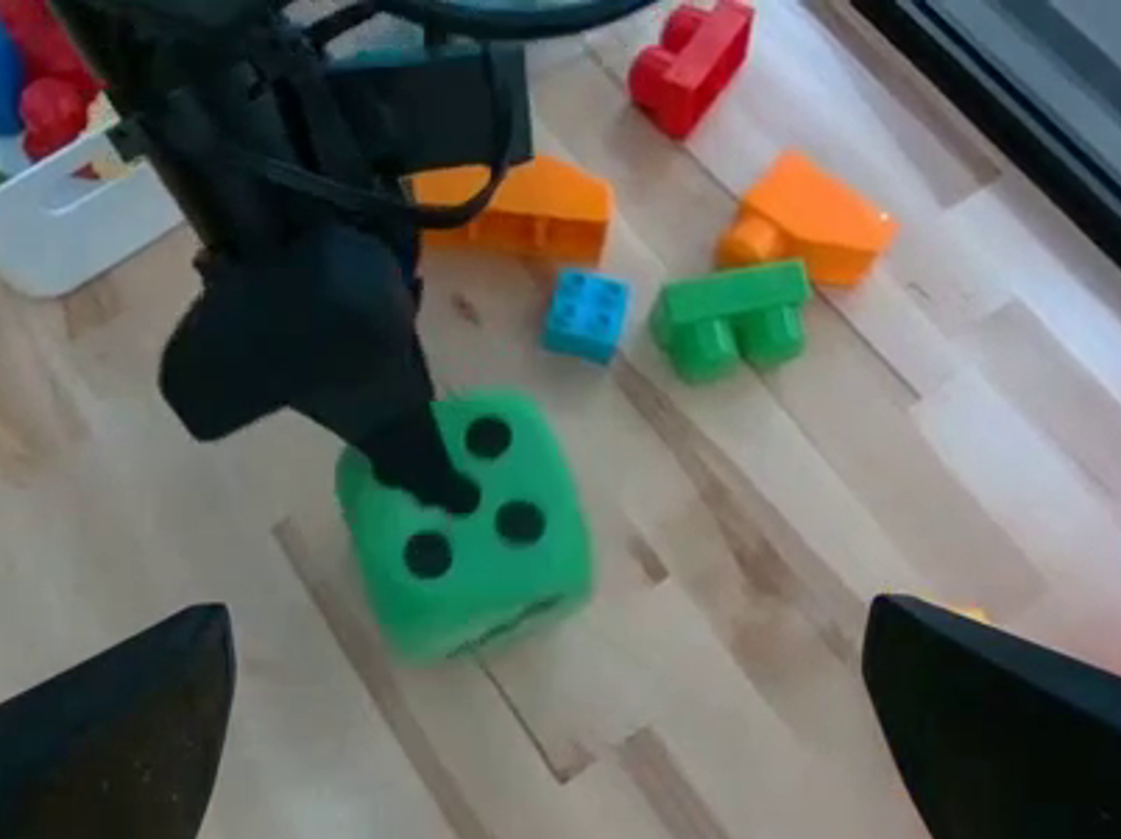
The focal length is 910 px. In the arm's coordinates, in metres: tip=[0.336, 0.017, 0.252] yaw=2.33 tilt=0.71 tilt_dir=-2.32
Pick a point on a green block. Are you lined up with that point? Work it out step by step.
Green block: at (475, 575)
Spot straight below the gripper: (552, 769)
Gap right in the image: about -0.025 m
Gap up in the image: about 0.058 m
Image right, in the arm's axes = (cos(yaw), sin(yaw)) = (cos(2.33), sin(2.33)) = (-0.688, 0.725)
Image up, in the arm's axes = (-sin(yaw), cos(yaw)) = (-0.725, -0.688)
Move = gap right * image right + gap up * image up = -0.025 * (-0.688, 0.725) + 0.058 * (-0.725, -0.688) = (-0.025, -0.058) m
New position = tip + move = (0.336, 0.017) + (-0.025, -0.058) = (0.311, -0.041) m
Distance to move = sqrt((-0.025)^2 + (-0.058)^2) = 0.063 m
Lined up (within 0.02 m)? 0.063 >= 0.02, so no
